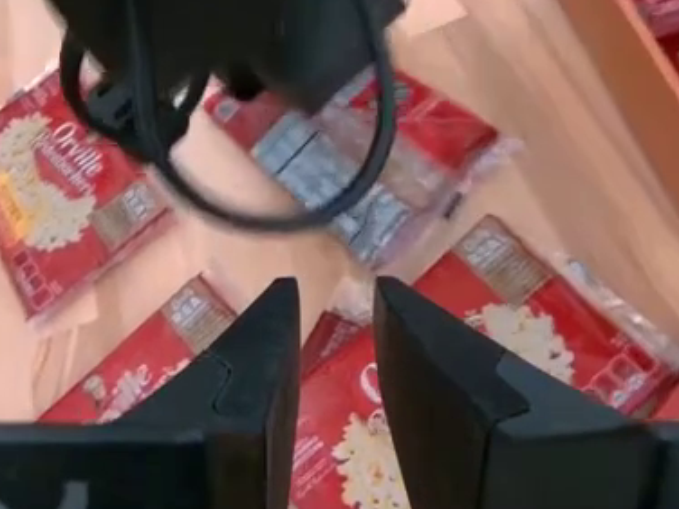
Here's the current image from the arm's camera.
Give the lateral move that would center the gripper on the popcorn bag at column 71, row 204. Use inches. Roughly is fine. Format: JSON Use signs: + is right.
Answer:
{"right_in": -6}
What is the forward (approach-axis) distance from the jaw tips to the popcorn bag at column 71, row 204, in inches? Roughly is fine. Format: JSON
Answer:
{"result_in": 10}
